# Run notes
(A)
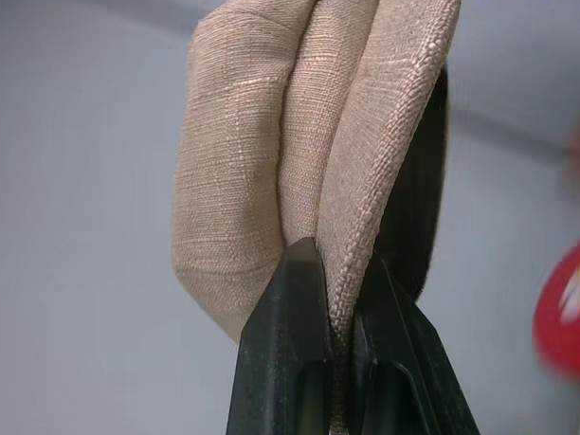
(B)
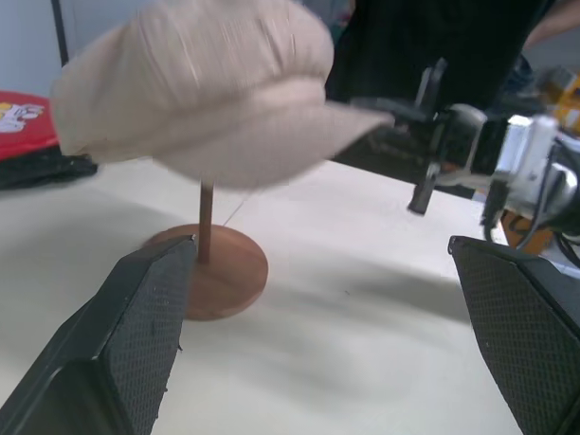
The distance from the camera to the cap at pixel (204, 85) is 20 cm.
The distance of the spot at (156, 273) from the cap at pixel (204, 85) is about 15 cm.
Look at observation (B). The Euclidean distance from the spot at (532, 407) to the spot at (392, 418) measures 25 cm.
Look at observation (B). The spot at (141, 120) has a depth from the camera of 22 cm.
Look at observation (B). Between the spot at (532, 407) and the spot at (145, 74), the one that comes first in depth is the spot at (532, 407).
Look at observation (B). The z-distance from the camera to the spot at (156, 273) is 7 cm.
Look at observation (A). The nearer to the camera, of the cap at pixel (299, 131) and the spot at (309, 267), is the spot at (309, 267).
